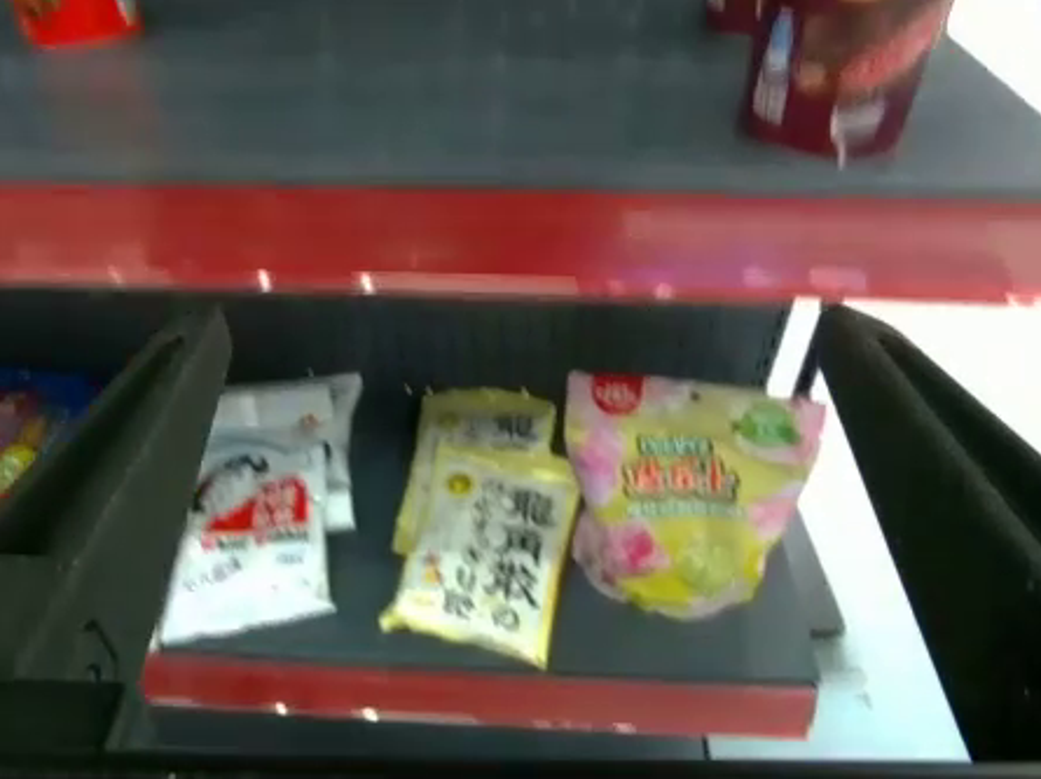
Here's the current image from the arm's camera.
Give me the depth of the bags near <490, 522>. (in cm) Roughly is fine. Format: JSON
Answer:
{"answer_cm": 67}
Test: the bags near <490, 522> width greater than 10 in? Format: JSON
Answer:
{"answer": false}
